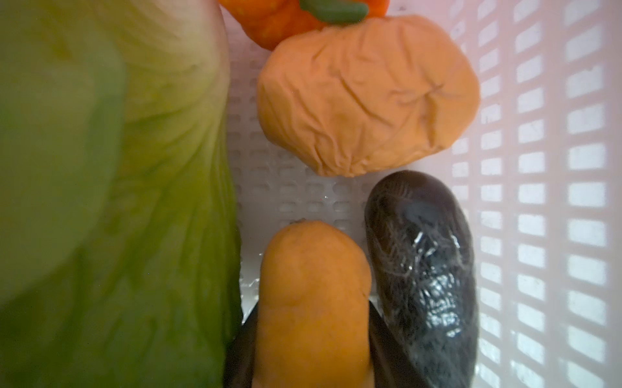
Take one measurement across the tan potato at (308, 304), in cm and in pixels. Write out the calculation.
Real span ≈ 3.8 cm
Edges: (258, 304), (368, 304)
Span in pixels = 368 - 258 = 110 px
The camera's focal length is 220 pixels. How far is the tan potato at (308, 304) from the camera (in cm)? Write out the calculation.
Depth = focal length · real span / span in pixels = 220 · 3.8 / 110 = 7.6 cm
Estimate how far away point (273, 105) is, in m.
0.071
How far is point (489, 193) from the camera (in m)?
0.090
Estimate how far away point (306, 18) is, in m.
0.082
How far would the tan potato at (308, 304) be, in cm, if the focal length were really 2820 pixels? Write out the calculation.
Depth = focal length · real span / span in pixels = 2820 · 3.8 / 110 = 97.4 cm
